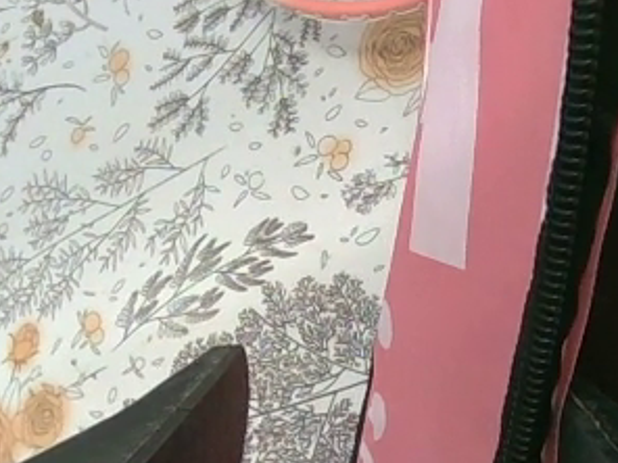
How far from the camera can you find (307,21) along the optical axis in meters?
0.364

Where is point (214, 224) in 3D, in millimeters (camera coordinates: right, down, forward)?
(-41, -3, 366)

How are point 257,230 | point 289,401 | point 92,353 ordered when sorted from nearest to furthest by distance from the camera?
point 289,401 < point 257,230 < point 92,353

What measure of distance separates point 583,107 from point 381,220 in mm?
217

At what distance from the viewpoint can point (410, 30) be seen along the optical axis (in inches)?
13.19

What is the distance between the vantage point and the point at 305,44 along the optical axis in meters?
0.362

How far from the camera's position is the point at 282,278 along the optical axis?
0.341 metres

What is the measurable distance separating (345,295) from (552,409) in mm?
206

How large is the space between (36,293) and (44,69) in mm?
120

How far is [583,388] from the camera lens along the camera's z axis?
119mm

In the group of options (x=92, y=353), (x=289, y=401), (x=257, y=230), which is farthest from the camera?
(x=92, y=353)

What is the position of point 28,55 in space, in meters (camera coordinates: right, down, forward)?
(-0.149, -0.094, 0.460)

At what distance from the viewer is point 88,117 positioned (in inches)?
16.69

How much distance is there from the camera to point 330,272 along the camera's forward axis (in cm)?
33.0

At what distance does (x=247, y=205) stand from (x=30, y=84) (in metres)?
0.167

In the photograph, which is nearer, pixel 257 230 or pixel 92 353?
pixel 257 230

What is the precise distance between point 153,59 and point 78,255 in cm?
10.1

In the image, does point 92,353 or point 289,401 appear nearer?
point 289,401

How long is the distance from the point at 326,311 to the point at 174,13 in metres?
0.175

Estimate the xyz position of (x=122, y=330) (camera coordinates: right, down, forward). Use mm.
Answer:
(-84, 46, 381)

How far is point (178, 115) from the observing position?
1.285ft

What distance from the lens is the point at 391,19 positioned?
341 mm
